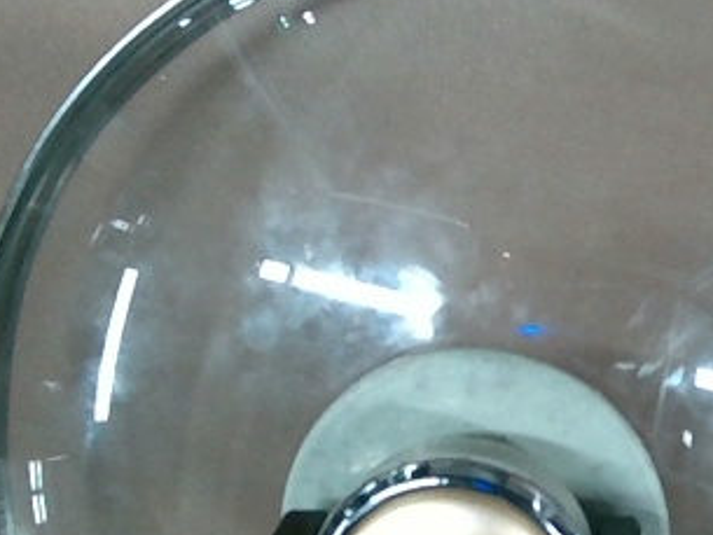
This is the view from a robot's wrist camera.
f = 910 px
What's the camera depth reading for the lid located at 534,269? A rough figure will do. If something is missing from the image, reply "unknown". Roughly 20 cm.
